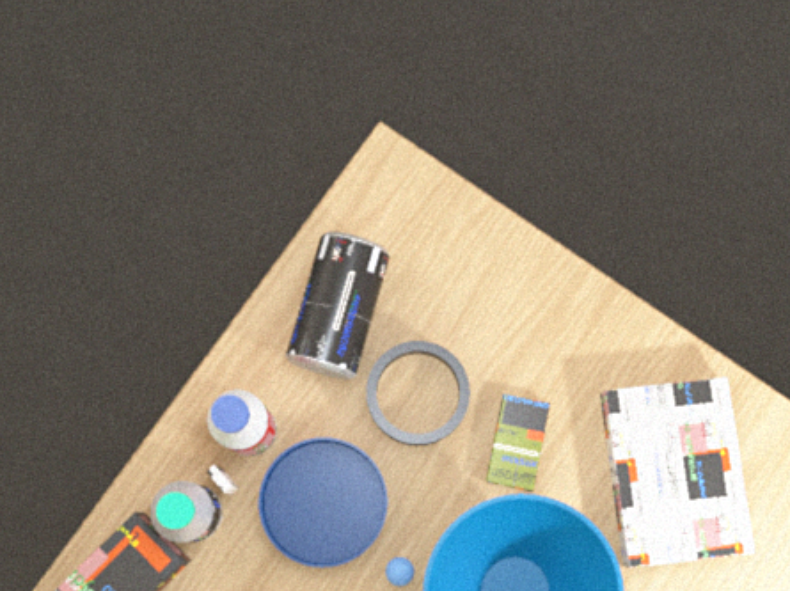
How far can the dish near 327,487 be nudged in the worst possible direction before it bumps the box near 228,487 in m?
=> 0.02 m.
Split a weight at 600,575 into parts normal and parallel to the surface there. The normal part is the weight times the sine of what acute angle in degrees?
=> 31 degrees.
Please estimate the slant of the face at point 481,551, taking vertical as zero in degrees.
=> 36 degrees.
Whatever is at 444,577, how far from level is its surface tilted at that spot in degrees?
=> 58 degrees.
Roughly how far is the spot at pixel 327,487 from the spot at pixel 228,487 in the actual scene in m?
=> 0.10 m.
